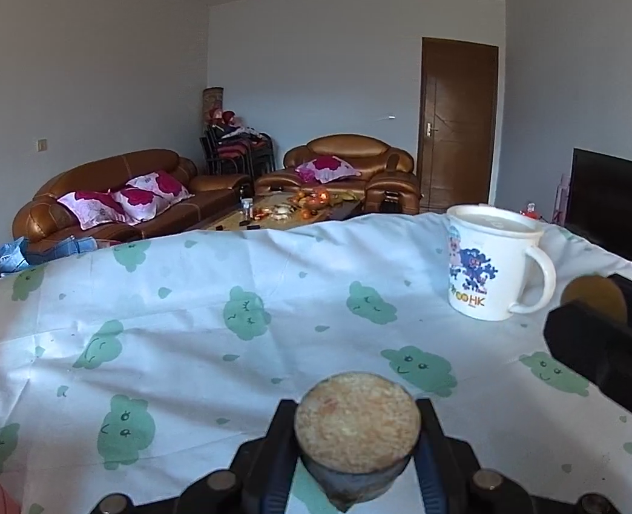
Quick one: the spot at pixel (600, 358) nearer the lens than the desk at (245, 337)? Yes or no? Yes.
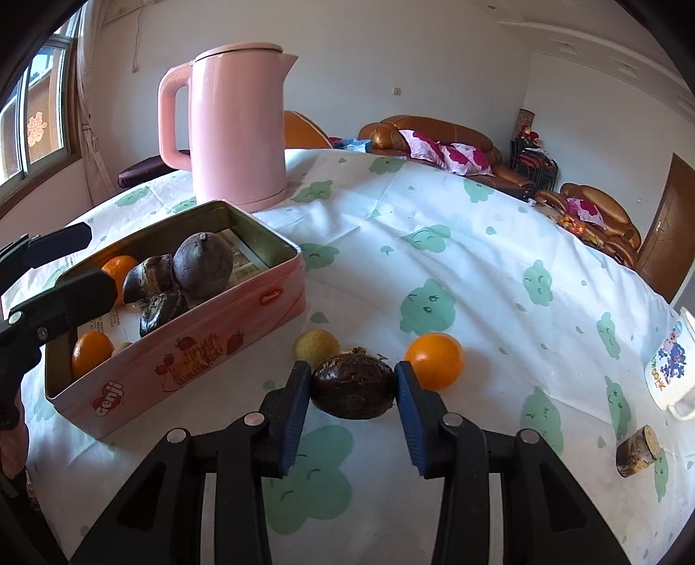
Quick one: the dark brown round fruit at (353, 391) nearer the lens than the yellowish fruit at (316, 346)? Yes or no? Yes.
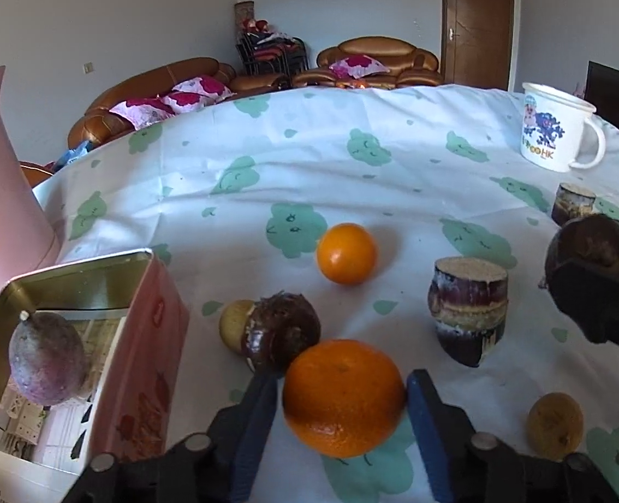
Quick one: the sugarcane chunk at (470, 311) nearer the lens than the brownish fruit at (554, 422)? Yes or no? No.
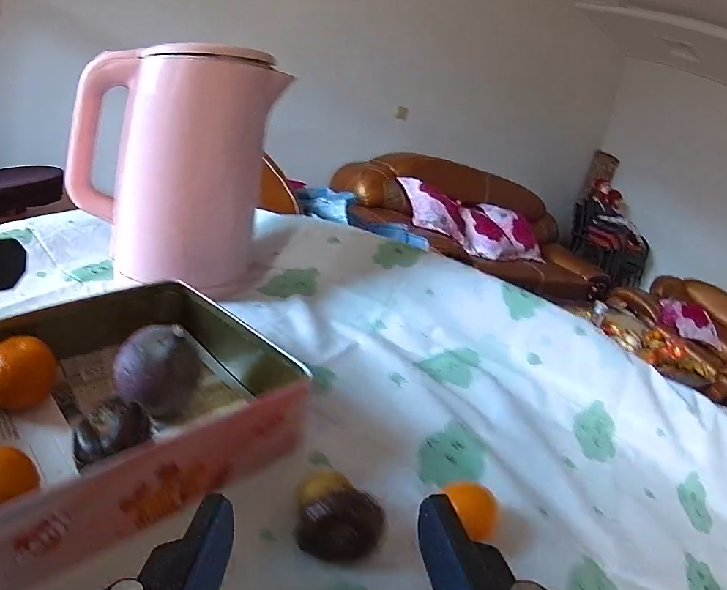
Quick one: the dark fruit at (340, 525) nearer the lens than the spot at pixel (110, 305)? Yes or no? Yes.
